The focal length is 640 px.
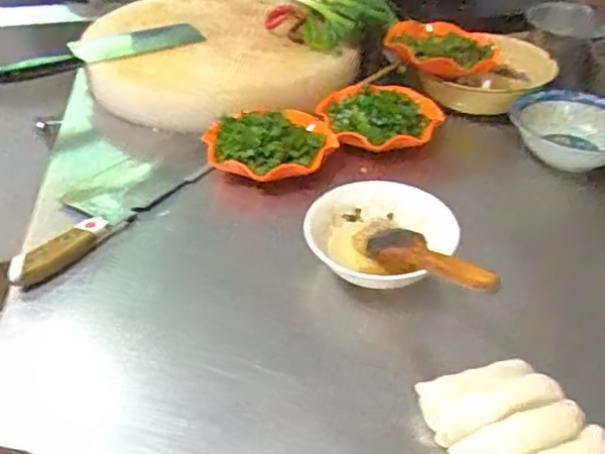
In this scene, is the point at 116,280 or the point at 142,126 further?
the point at 142,126

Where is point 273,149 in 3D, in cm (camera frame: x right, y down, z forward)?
(-3.4, -9.1, 75.1)

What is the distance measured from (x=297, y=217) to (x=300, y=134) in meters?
0.14

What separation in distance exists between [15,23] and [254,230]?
899 mm

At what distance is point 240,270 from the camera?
0.64m

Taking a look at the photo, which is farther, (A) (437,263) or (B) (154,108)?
(B) (154,108)

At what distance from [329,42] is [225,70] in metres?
0.16

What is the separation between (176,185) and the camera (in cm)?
74.8

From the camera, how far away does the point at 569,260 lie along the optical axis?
2.710 feet

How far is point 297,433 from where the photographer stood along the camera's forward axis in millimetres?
492

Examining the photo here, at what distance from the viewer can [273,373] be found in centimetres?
53.5

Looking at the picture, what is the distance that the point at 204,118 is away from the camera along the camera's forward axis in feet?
2.78

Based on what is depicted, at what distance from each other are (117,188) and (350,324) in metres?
0.32

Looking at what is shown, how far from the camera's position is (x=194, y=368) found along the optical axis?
21.25 inches

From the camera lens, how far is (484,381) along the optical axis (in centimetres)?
47.4

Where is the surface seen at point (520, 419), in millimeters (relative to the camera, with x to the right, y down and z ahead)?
(151, 133, 441)

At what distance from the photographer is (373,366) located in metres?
0.54

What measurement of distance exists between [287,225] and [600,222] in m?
0.41

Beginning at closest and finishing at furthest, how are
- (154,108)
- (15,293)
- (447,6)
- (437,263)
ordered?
1. (437,263)
2. (15,293)
3. (154,108)
4. (447,6)

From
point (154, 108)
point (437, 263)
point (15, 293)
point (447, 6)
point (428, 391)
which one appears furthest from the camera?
point (447, 6)

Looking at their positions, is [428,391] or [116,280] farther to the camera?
[116,280]

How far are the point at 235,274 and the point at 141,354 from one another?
12.6 cm

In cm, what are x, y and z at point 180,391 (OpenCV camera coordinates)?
(-9.9, 13.5, 52.0)
